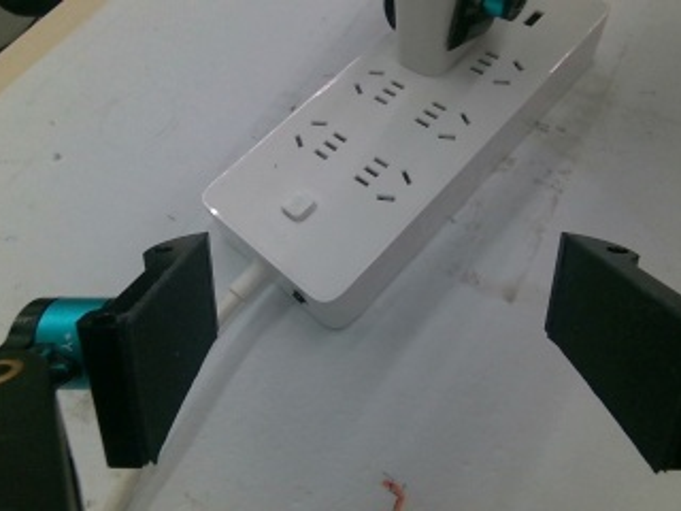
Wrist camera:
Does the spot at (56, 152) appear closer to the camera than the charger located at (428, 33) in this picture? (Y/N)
N

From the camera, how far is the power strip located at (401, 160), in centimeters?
20.5 centimeters

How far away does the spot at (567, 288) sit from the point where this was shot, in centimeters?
10.2 centimeters

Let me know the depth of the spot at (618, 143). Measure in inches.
9.0 inches

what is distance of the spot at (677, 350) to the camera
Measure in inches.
2.8 inches

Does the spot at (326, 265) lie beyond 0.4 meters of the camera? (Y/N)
N

